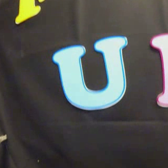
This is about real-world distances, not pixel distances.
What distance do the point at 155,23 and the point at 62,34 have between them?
15.9 centimetres

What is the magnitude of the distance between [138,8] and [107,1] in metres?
0.057

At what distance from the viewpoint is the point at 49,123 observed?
34.7 cm

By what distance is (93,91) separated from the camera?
288 mm

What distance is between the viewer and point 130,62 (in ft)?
0.826

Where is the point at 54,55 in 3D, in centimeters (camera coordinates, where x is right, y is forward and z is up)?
(-5.6, 31.7, 6.2)

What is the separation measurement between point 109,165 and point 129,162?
47mm

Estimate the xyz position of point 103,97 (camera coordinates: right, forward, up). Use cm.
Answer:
(3.1, 28.1, -2.6)

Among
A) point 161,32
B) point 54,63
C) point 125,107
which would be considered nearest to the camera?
point 161,32

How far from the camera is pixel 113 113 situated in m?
0.278

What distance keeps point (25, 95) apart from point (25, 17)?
20.0 centimetres

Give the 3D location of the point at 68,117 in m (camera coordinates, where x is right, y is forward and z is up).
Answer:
(-0.029, 0.322, -0.070)

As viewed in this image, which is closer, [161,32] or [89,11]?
[161,32]

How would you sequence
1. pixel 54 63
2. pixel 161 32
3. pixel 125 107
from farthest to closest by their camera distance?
pixel 54 63 → pixel 125 107 → pixel 161 32

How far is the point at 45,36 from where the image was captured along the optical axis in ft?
1.060

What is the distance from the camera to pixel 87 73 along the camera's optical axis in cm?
28.9

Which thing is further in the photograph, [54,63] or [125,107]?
[54,63]

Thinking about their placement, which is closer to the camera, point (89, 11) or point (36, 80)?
point (89, 11)

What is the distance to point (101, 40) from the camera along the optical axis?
270 millimetres

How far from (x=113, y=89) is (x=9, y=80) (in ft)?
0.832

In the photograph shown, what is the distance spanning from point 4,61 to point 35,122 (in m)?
0.184

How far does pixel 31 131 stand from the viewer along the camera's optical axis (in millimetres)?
378

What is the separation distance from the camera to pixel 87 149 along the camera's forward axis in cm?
32.3
